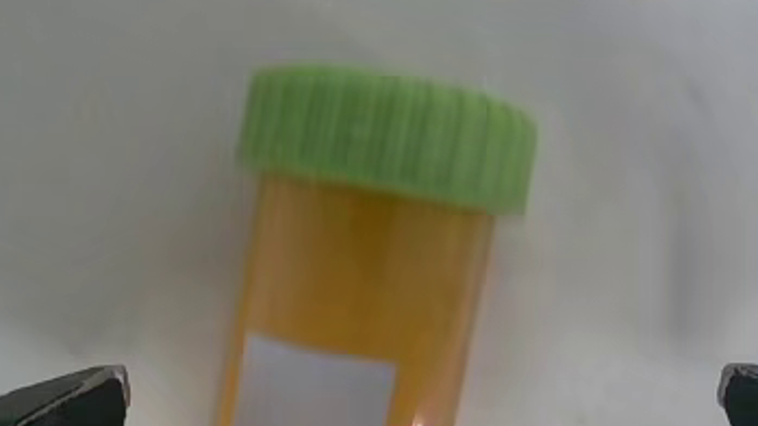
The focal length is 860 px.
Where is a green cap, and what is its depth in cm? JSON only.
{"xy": [441, 144], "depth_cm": 9.9}
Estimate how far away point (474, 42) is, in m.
0.12
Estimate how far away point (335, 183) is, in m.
0.10
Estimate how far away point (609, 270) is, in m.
0.12
